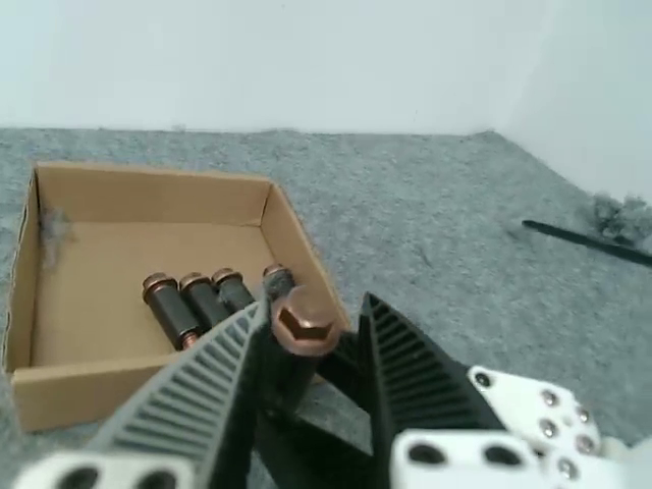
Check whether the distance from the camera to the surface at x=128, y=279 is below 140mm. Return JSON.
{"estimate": false}
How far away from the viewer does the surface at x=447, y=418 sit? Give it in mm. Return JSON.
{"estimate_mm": 82}
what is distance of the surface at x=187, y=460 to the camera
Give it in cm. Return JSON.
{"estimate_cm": 7.3}
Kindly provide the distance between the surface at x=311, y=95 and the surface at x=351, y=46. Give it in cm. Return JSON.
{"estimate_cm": 7.5}
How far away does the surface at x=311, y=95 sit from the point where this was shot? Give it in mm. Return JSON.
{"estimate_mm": 575}
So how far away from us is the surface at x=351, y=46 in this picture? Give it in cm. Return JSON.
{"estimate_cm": 56.1}
